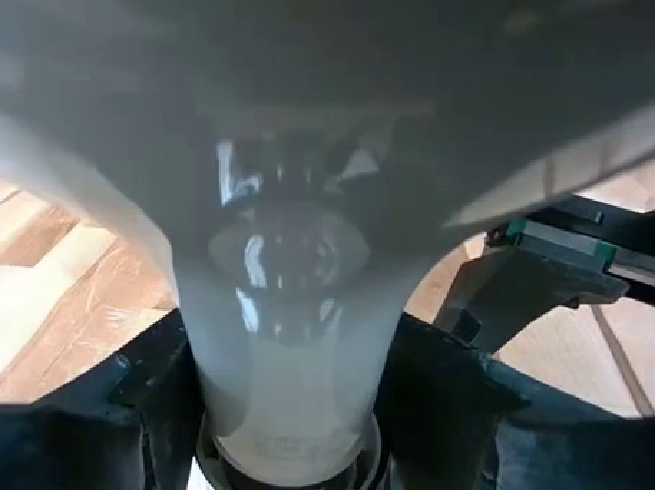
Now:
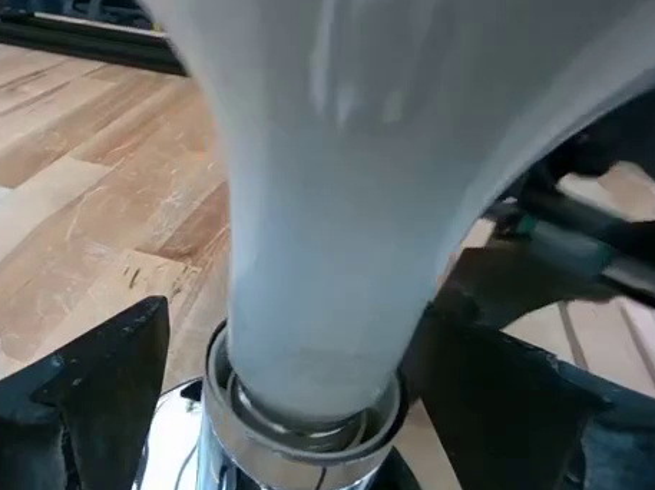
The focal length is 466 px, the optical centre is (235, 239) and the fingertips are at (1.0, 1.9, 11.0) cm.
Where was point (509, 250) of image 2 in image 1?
[504, 256]
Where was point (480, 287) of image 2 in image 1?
[477, 297]
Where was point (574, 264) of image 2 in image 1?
[573, 265]
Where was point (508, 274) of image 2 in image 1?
[505, 281]
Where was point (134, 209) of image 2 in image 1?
[147, 269]
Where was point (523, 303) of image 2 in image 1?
[524, 309]
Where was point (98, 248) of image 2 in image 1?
[118, 313]
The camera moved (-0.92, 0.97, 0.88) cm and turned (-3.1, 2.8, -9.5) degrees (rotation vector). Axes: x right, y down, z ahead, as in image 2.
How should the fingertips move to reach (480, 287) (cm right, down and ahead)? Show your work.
Same point in image 1: (477, 297)
Lens distortion: small
Without the rotation = (477, 297) rotated by (3.1, -2.8, 9.5) degrees = (437, 307)
Disparity in x = 437 - 480 = -43 px
Pixels from centre = 437 - 235 = 202 px
Depth = (focal length * move right - pixels from centre * move ahead) / disparity = (466 * (-0.92) - 202 * 0.88) / (-43) = (-428.72 - 177.76) / (-43) = -606.48 / (-43) = 14.1 cm
Right of the camera = (x - centre x) * depth / focal length = (480 - 235) * 14.1 / 466 = 7.4 cm
Down from the camera = (y - centre y) * depth / focal length = (287 - 239) * 14.1 / 466 = 1.5 cm
From the fingertips = (right, down, depth) - fingertips = (7.4, 1.5, 14.1) - (1.0, 1.9, 11.0) = (6.4, -0.4, 3.1) cm
Would closing now pinch that exact spot? no
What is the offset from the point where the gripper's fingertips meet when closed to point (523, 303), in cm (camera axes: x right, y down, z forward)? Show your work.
Same point in image 1: (524, 309)
Lens distortion: small
Without the rotation = (524, 309) rotated by (3.1, -2.8, 9.5) degrees = (478, 325)
Disparity in x = 478 - 523 = -45 px
Pixels from centre = 478 - 235 = 243 px
Depth = (focal length * move right - pixels from centre * move ahead) / disparity = (466 * (-0.92) - 243 * 0.88) / (-45) = (-428.72 - 213.84) / (-45) = -642.56 / (-45) = 14.3 cm
Right of the camera ~ 9.0 cm
Down from the camera ~ 2.0 cm
From the fingertips = (right, down, depth) - fingertips = (9.0, 2.0, 14.3) - (1.0, 1.9, 11.0) = (8.0, 0.1, 3.3) cm
Would closing now pinch that exact spot? no
